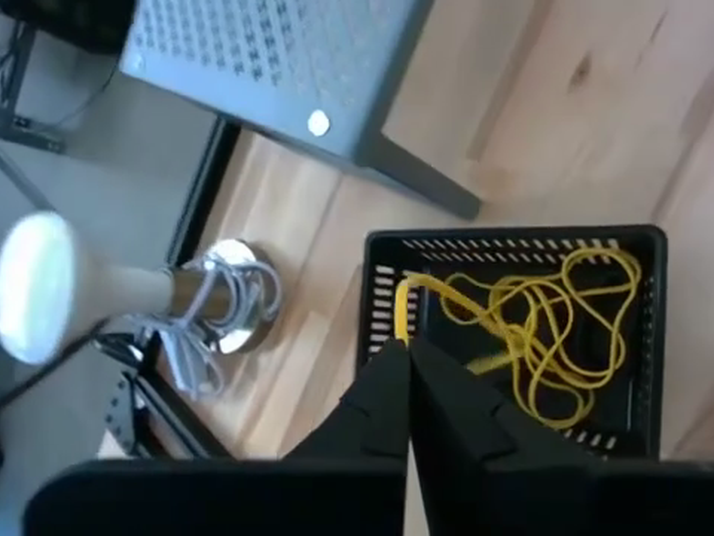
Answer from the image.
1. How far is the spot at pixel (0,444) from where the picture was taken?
2.820 m.
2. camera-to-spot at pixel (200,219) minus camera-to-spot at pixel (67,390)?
-1.941 m.
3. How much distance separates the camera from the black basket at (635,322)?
0.235 m.
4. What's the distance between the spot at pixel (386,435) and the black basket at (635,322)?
0.218 m.
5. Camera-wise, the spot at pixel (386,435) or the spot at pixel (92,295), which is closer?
The spot at pixel (386,435).
